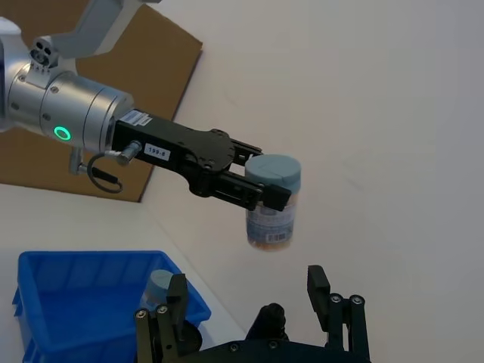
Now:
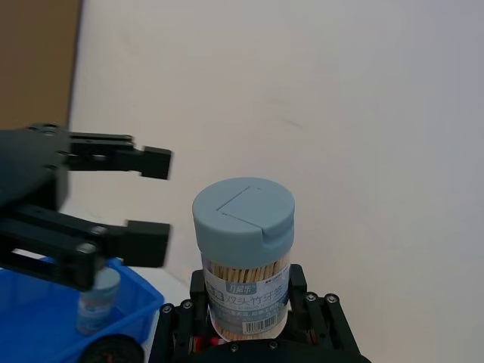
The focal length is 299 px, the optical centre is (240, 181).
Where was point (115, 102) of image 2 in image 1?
hidden
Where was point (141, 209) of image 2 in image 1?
[202, 232]
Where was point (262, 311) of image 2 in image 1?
moved
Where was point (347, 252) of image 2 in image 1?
[388, 312]
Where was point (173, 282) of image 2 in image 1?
[216, 304]
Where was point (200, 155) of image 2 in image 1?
hidden
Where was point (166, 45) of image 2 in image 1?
[255, 100]
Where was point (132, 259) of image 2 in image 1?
moved
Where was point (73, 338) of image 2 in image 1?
[130, 326]
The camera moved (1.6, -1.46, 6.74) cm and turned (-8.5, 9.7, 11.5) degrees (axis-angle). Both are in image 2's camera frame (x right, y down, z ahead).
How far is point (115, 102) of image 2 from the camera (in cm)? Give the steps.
In image 1: hidden, so can't triangulate
Estimated depth ≈ 65.1 cm
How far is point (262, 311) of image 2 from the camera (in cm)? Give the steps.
In image 1: it moved, so can't triangulate
Estimated depth ≈ 13.5 cm
